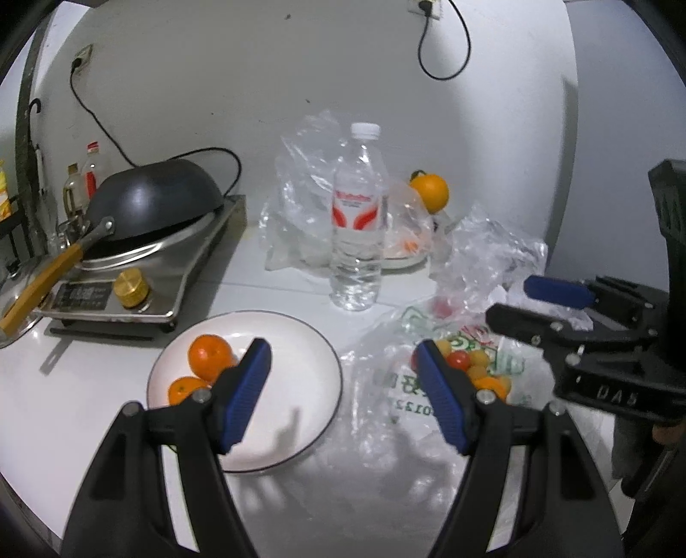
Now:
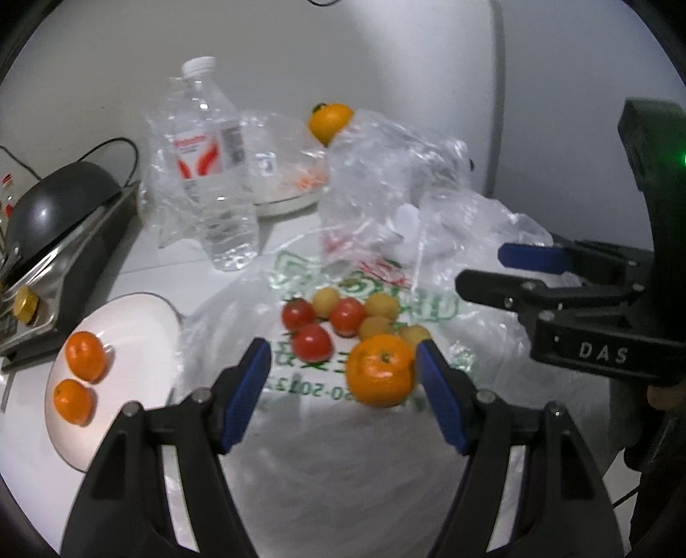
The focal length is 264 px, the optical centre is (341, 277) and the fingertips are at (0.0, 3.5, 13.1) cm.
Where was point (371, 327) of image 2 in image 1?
[475, 373]
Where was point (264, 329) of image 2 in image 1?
[394, 365]
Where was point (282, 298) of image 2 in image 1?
[410, 344]
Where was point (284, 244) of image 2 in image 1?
[414, 301]
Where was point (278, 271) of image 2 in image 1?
[405, 322]
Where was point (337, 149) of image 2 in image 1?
[459, 234]
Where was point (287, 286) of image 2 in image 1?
[413, 335]
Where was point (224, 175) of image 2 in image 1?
[373, 233]
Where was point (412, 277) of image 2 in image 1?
[498, 341]
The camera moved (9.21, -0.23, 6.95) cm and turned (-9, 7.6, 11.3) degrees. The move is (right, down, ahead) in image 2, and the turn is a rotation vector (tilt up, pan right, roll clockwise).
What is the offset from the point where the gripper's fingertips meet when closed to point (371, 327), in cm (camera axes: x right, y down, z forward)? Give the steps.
Same point in image 1: (475, 373)
Lens distortion: too large to triangulate
Depth: about 17.6 cm
Right of the camera = (x - centre x) * depth / focal length = (371 - 341) * 17.6 / 264 = 2.0 cm
Down from the camera = (y - centre y) * depth / focal length = (327 - 277) * 17.6 / 264 = 3.3 cm
Offset = (right, down, depth) - fingertips = (2.0, 3.3, 17.6) - (0.0, 3.5, 13.1) = (2.0, -0.2, 4.5) cm
Between the fingers? no
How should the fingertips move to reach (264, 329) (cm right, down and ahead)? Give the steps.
Same point in image 1: (394, 365)
Lens distortion: too large to triangulate
Depth: about 19.9 cm
Right of the camera: about -6.0 cm
Down from the camera: about 4.1 cm
Offset = (right, down, depth) - fingertips = (-6.0, 4.1, 19.9) - (0.0, 3.5, 13.1) = (-6.0, 0.6, 6.8) cm
Between the fingers? no
